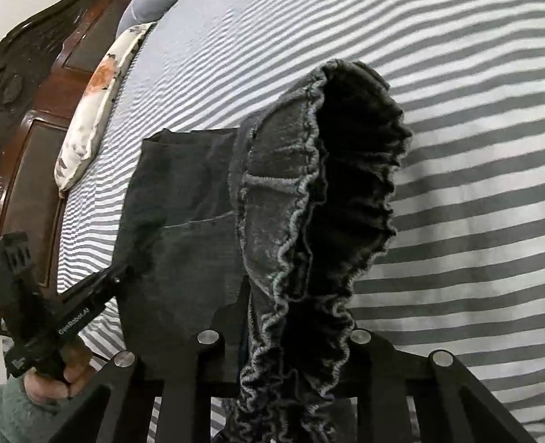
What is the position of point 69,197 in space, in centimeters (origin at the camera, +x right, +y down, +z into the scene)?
(-80.0, -8.3, 86.6)

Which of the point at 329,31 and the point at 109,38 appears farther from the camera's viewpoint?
the point at 109,38

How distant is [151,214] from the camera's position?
24.2 centimetres

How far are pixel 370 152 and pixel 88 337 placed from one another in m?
0.480

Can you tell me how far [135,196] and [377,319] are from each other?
239mm

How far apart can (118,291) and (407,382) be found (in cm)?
25.6

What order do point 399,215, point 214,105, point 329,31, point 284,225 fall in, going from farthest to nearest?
point 214,105
point 329,31
point 399,215
point 284,225

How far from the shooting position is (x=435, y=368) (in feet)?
0.193

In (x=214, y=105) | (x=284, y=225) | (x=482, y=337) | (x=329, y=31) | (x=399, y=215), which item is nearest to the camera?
(x=284, y=225)

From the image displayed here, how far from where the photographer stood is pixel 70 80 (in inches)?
37.86

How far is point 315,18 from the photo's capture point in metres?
0.227

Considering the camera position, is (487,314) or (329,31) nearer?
(487,314)

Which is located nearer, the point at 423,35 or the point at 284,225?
the point at 284,225

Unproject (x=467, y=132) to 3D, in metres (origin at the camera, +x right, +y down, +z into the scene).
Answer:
(0.111, -0.050, 0.123)

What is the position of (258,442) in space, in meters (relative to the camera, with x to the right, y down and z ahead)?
(-0.005, 0.074, 0.071)

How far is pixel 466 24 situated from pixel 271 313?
0.746 ft

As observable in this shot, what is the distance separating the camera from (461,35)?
12.9 centimetres

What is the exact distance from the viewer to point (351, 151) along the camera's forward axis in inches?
3.23

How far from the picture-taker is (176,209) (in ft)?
0.771

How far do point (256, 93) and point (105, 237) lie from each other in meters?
0.380

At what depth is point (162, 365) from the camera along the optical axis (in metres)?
0.068

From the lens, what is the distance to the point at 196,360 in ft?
0.227

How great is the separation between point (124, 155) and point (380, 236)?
0.522m
